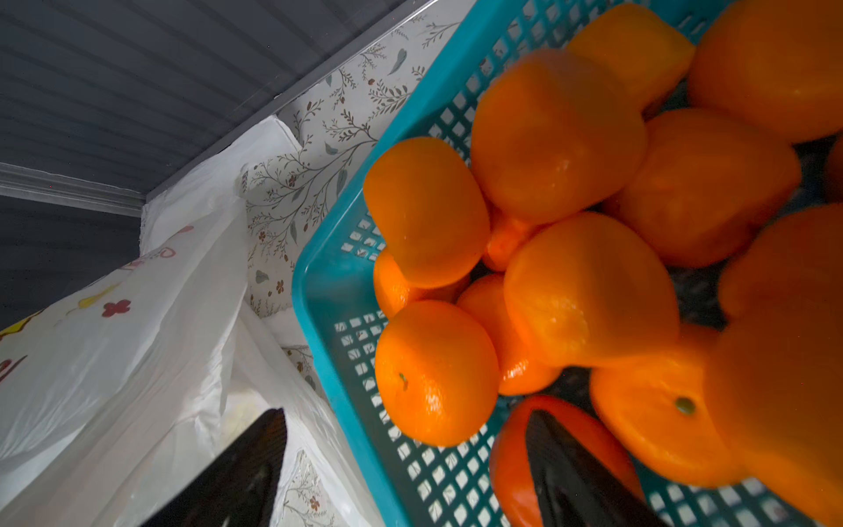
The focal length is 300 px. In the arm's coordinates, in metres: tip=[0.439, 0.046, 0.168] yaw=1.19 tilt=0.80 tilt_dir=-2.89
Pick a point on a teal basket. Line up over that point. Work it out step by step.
Teal basket: at (428, 484)
Spot straight below the gripper: (475, 385)
Gap right in the image ~ -0.038 m
Gap up in the image ~ -0.061 m
Image right, in the arm's axes = (cos(yaw), sin(yaw)) = (cos(1.19), sin(1.19)) = (0.372, 0.928)
Image up, in the arm's axes = (-sin(yaw), cos(yaw)) = (-0.928, 0.372)
Move = gap right * image right + gap up * image up = -0.038 * (0.372, 0.928) + (-0.061) * (-0.928, 0.372) = (0.042, -0.058) m
Goal = tip + move = (0.439, 0.046) + (0.042, -0.058) = (0.481, -0.012) m
Distance to move = sqrt(0.042**2 + (-0.058)**2) = 0.072 m
Lined up already (within 0.02 m)? 0.072 >= 0.02, so no
